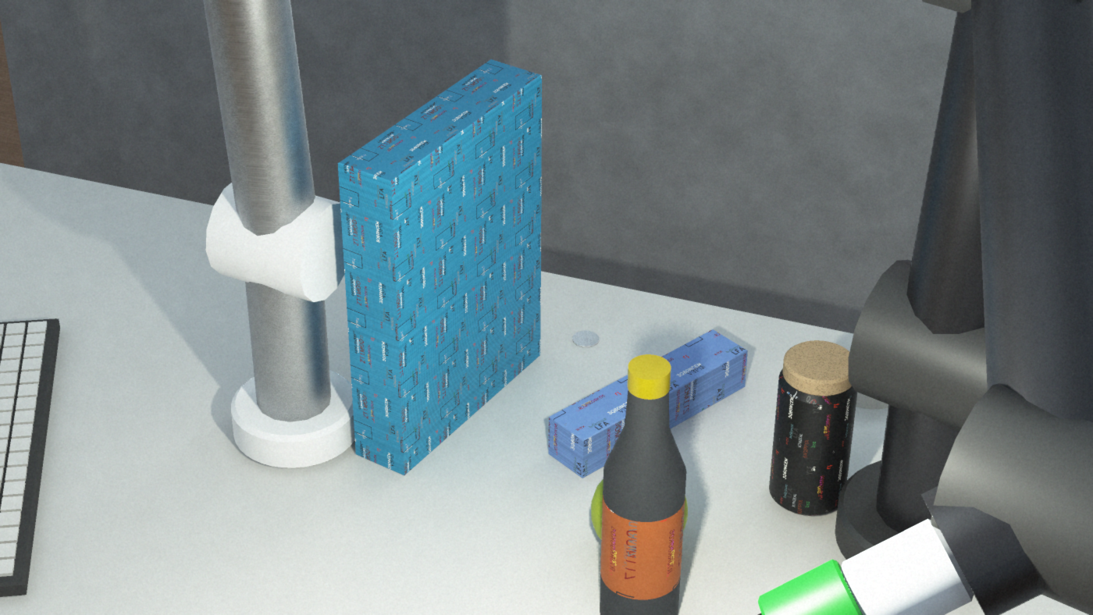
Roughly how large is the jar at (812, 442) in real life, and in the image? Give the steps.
Physical size ≈ 14.5 cm
Endpoints: (806, 515), (822, 340)
Size in the image = √((822 − 806)² + (515 − 340)²) = 176 px
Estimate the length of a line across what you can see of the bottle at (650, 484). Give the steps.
Physical size ≈ 5.8 cm
Endpoints: (603, 483), (685, 486)
Size in the image = √((685 − 603)² + (486 − 483)²) = 82 px
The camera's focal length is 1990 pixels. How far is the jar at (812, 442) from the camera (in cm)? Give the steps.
Depth = focal length × physical size ÷ size in the image = 1990 × 14.5 ÷ 176 = 163.9 cm
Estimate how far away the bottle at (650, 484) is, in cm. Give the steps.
Depth = focal length × physical size ÷ size in the image = 1990 × 5.8 ÷ 82 = 140.8 cm
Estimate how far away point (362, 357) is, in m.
1.607
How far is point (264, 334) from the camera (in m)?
1.609
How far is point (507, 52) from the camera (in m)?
2.203
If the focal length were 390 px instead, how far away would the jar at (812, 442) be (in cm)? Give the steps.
Depth = focal length × physical size ÷ size in the image = 390 × 14.5 ÷ 176 = 32.1 cm
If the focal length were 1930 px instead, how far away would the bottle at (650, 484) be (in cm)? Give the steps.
Depth = focal length × physical size ÷ size in the image = 1930 × 5.8 ÷ 82 = 136.5 cm
